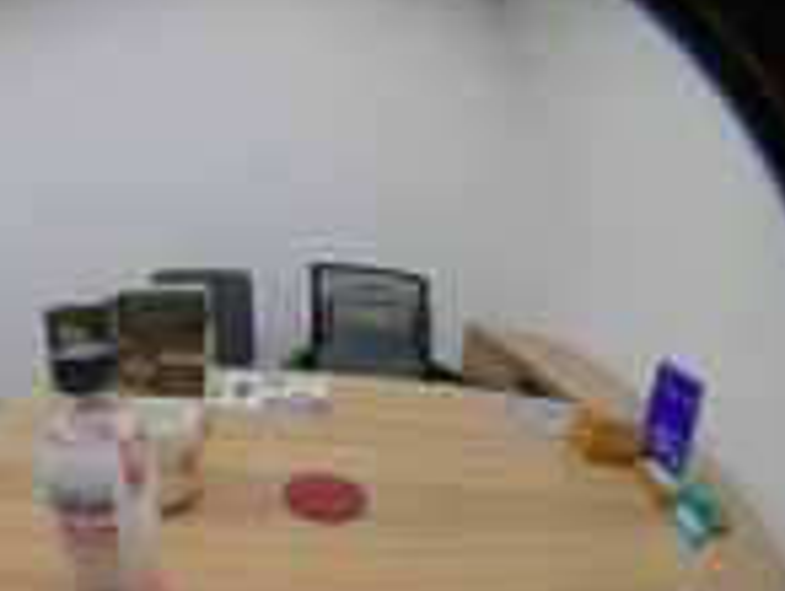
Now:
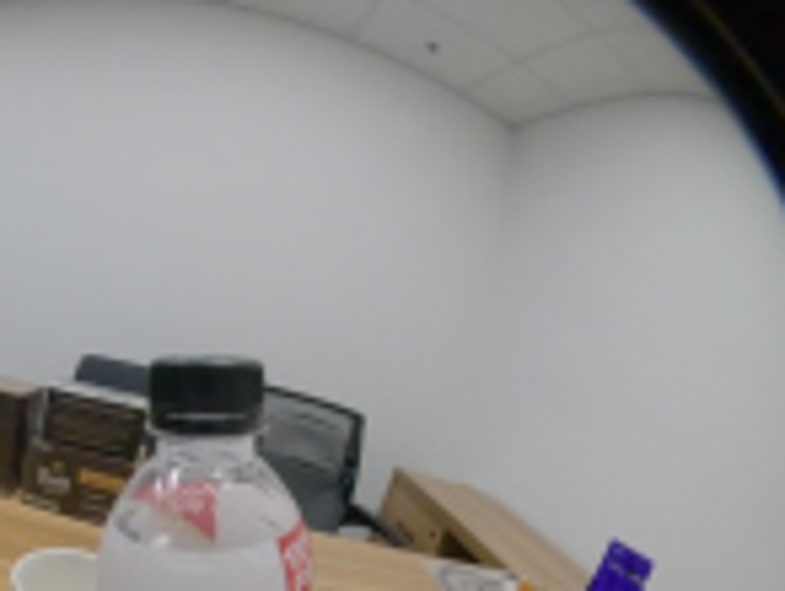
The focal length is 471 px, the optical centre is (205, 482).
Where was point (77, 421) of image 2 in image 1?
[148, 315]
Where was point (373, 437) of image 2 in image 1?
[438, 297]
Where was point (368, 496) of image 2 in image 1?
[447, 353]
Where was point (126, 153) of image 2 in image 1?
[137, 87]
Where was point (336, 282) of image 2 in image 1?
[372, 158]
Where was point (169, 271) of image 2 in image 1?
[211, 180]
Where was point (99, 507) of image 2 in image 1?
[182, 382]
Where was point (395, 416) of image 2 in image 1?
[461, 276]
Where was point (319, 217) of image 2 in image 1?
[339, 103]
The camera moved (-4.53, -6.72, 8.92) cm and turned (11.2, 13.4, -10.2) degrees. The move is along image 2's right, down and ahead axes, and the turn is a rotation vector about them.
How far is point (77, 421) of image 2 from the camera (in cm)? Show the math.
Match in image 1: (148, 315)
Lens distortion: too large to triangulate
Estimated depth: about 58.1 cm
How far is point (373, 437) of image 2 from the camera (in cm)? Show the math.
Match in image 1: (438, 297)
Lens distortion: too large to triangulate
Estimated depth: about 190.1 cm
